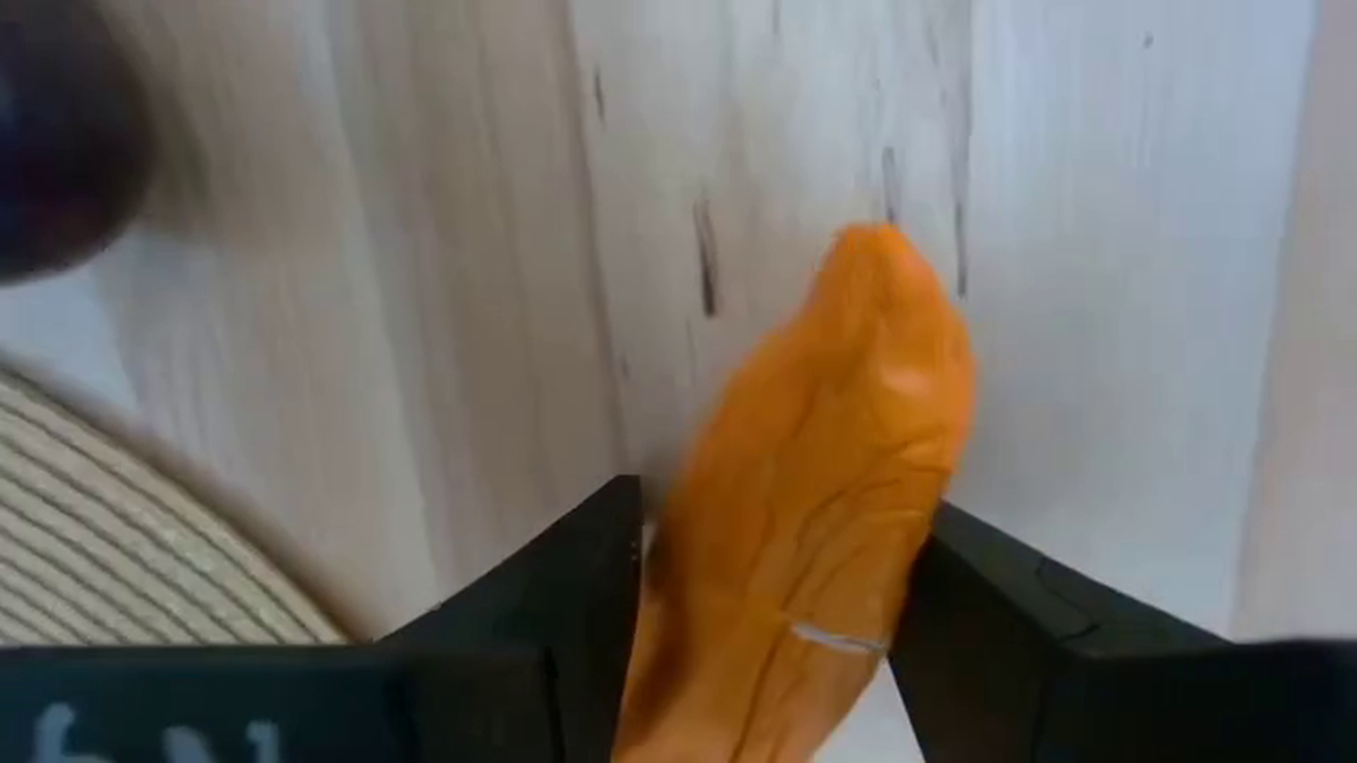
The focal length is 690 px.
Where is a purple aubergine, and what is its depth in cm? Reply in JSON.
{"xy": [73, 96], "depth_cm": 7.7}
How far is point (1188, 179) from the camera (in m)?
0.091
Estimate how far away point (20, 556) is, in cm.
11.5
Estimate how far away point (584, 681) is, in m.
0.070
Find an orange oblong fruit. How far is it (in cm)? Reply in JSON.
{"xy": [827, 452], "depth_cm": 8.1}
